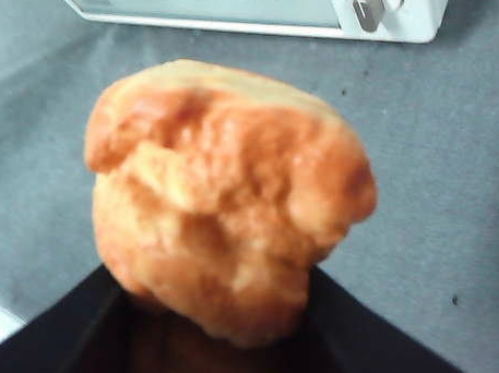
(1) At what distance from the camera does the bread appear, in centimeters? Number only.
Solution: 7.7
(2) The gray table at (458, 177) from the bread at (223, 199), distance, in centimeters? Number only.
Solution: 28.9
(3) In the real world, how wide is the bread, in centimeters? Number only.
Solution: 4.7
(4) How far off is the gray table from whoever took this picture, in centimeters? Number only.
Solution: 31.8
